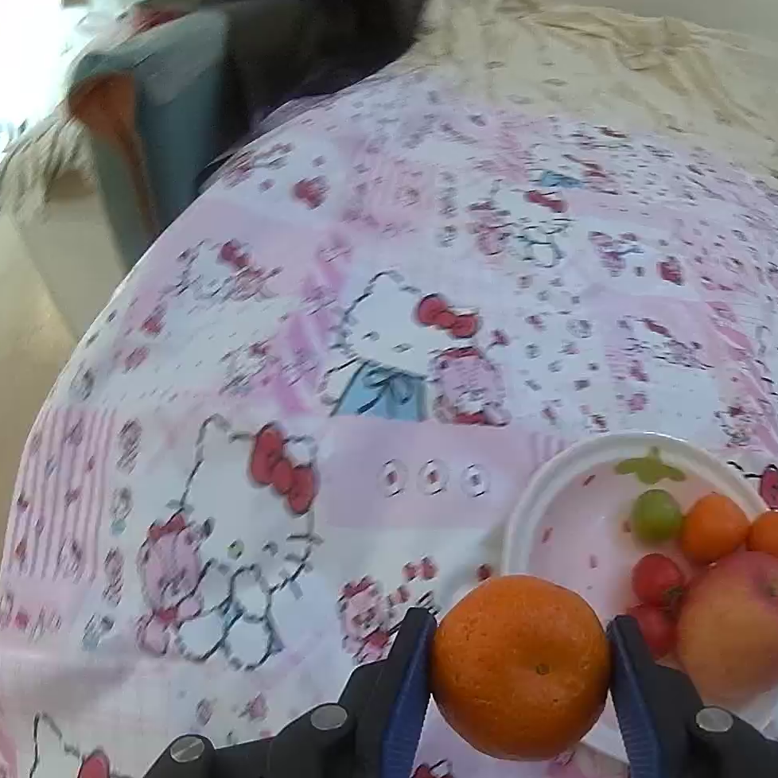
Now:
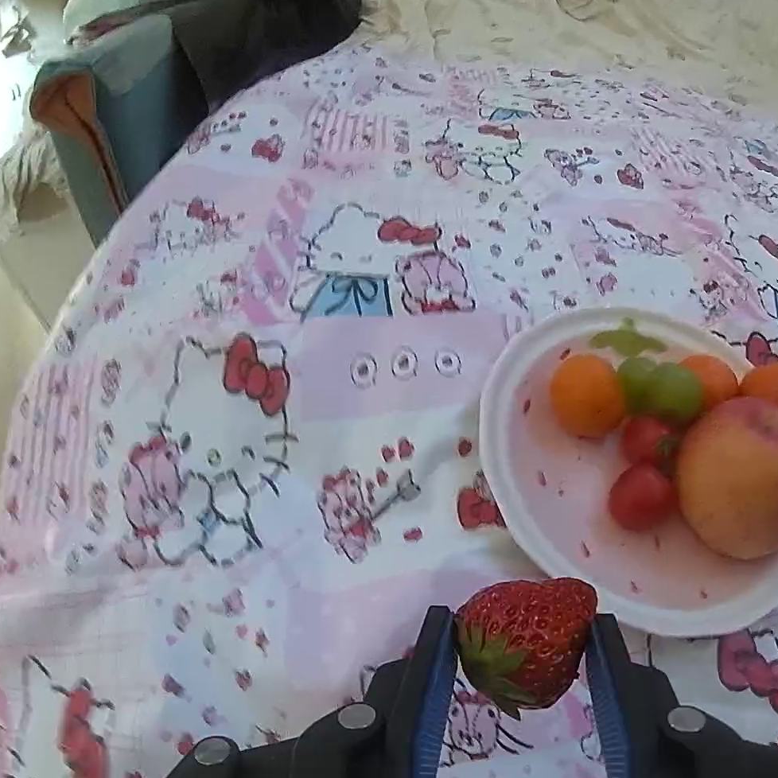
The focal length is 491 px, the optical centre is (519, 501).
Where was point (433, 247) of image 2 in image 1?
[471, 342]
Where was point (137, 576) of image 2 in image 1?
[157, 663]
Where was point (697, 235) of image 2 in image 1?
[729, 349]
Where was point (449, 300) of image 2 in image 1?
[482, 412]
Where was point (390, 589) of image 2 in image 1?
hidden
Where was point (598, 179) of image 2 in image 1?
[639, 272]
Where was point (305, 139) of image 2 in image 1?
[348, 185]
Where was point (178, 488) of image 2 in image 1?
[198, 575]
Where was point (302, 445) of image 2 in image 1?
[326, 548]
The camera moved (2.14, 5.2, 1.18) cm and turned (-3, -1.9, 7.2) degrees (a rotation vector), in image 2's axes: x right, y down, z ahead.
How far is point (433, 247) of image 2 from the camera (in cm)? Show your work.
Match in image 1: (471, 342)
Lens distortion: too large to triangulate
Depth: about 28.6 cm
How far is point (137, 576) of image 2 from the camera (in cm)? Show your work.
Match in image 1: (157, 663)
Lens distortion: too large to triangulate
Depth: about 16.9 cm
